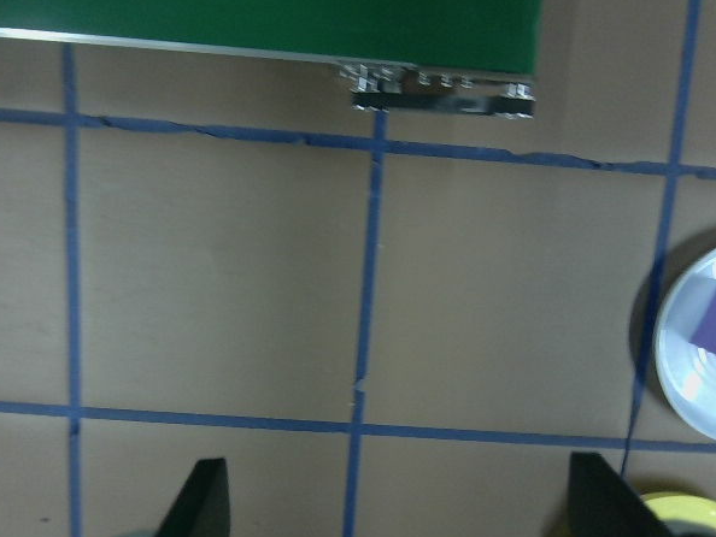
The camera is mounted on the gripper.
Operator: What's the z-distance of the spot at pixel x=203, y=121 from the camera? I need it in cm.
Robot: 43.6 centimetres or so.
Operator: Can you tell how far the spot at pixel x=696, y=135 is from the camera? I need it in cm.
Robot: Approximately 45.1 centimetres.
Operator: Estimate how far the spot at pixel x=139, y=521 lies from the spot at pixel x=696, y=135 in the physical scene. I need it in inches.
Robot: Close to 22.8 inches.
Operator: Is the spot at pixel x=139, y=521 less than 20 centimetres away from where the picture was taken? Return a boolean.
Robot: False
